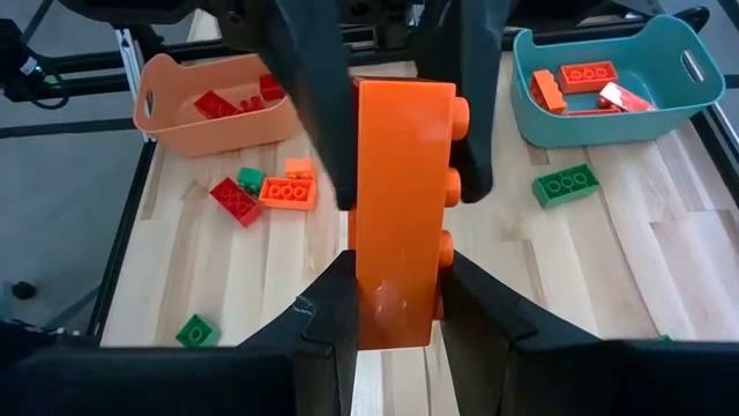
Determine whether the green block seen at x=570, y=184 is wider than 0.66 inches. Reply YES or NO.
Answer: YES.
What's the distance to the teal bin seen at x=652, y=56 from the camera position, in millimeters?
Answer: 478 millimeters from the camera.
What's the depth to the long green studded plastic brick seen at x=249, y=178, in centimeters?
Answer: 46.6 centimeters, roughly.
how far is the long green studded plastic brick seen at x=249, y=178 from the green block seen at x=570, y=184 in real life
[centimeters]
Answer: Roughly 38.1 centimeters.
